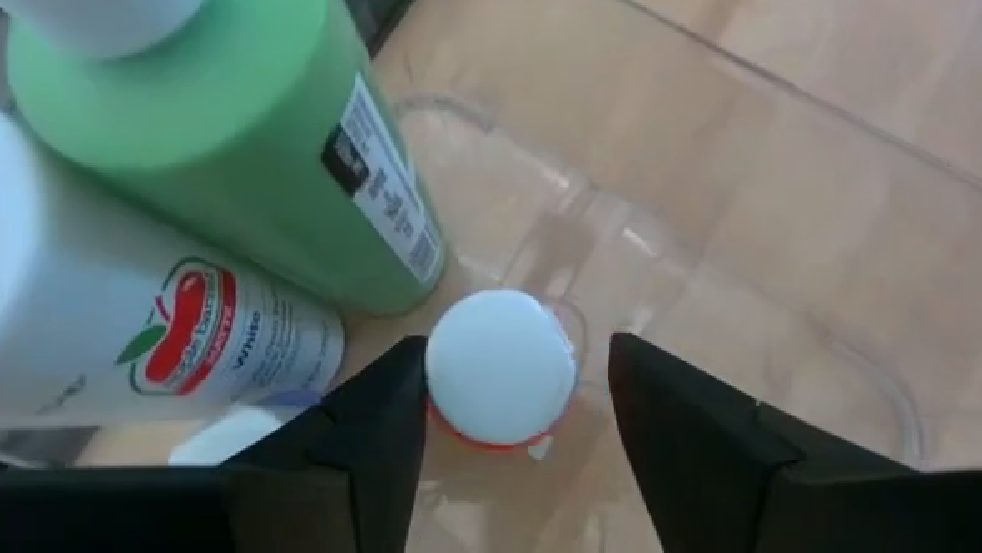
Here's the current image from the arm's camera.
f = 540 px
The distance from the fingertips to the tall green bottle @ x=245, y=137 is 6.5 cm.
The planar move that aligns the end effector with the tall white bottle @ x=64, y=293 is 6.5 cm to the left and 2.5 cm up.
